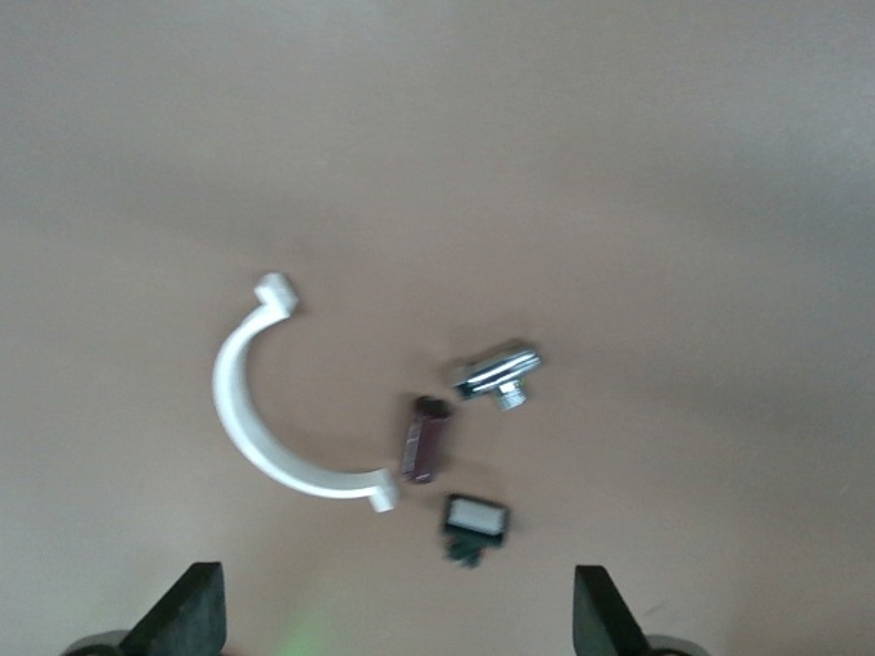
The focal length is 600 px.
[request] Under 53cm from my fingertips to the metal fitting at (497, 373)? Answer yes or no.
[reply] Yes.
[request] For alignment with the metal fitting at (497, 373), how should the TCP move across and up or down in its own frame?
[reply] 5.1cm to the right and 4.1cm up.
